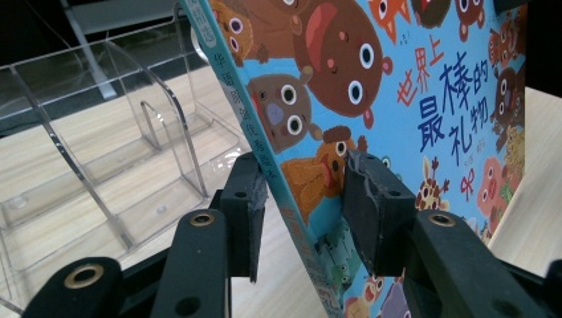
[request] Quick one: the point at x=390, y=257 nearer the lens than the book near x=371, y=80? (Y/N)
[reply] Y
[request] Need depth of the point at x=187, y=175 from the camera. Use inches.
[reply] 11.5 in
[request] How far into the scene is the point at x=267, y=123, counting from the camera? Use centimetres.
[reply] 8.2 cm
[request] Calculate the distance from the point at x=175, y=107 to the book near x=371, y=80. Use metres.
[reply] 0.160 m
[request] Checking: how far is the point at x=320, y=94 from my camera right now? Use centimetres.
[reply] 9.5 cm
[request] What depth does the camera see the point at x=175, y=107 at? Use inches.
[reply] 8.8 in
